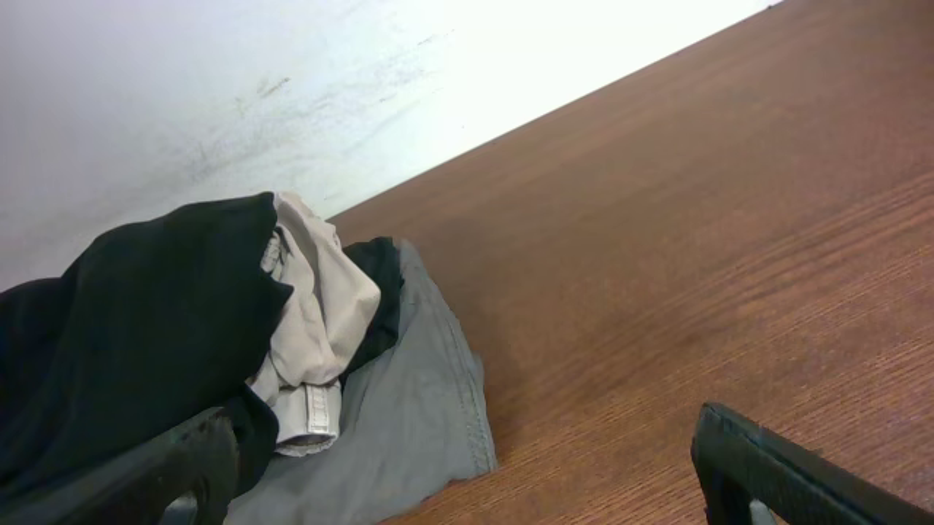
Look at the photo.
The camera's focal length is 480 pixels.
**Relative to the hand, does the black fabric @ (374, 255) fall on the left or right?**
left

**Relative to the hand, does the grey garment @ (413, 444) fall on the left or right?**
left

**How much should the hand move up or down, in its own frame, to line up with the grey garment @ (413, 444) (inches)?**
down: 4.7 in

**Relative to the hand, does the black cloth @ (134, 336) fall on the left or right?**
left

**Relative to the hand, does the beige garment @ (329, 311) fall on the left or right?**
left

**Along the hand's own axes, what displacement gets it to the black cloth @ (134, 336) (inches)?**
left: 6.0 in; down: 2.1 in; forward: 4.2 in

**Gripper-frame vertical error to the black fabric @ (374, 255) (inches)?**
down: 3.4 in

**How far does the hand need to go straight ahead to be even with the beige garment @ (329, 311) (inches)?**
around 5.8 in

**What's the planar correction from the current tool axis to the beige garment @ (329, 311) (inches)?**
left: 3.0 in; down: 2.5 in

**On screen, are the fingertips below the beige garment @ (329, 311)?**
yes

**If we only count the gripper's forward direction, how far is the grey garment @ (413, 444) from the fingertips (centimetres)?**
around 10.9 cm

